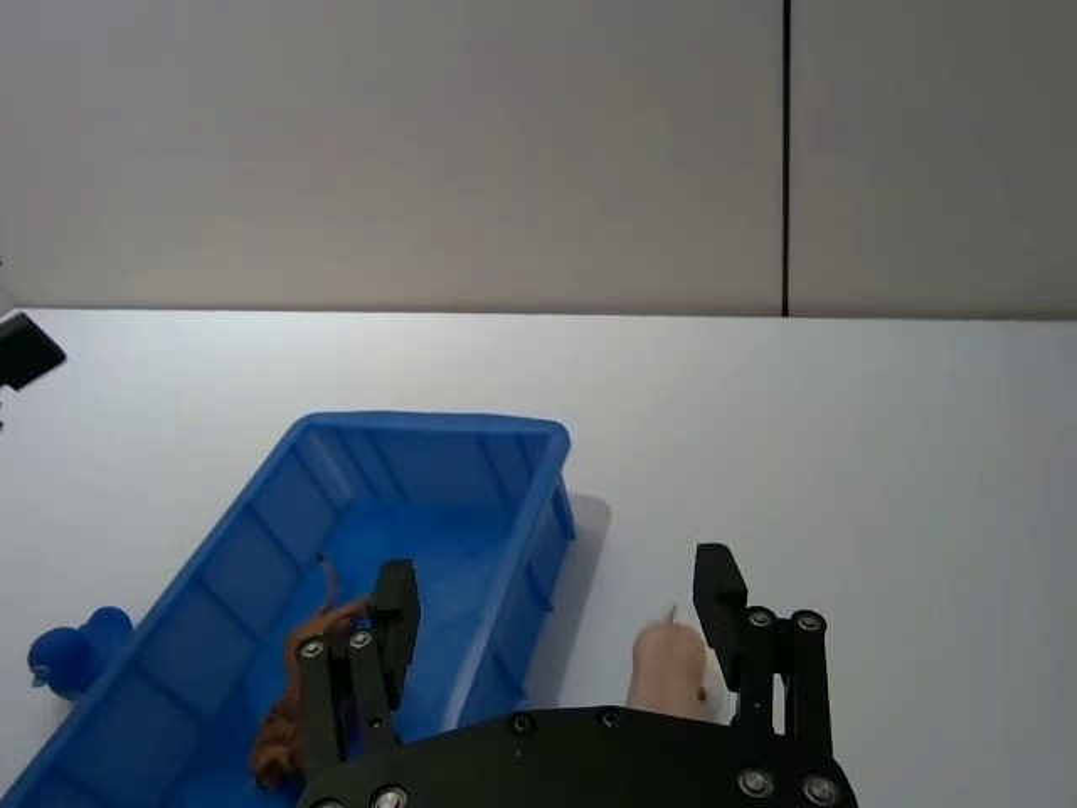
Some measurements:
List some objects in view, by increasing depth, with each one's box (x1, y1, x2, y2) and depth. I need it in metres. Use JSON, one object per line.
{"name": "beige rubber toy", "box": [626, 608, 708, 720], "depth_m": 0.264}
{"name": "brown toy animal", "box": [251, 556, 367, 788], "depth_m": 0.288}
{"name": "blue rubber toy", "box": [27, 606, 133, 700], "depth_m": 0.357}
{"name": "blue plastic bin", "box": [3, 412, 574, 808], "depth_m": 0.405}

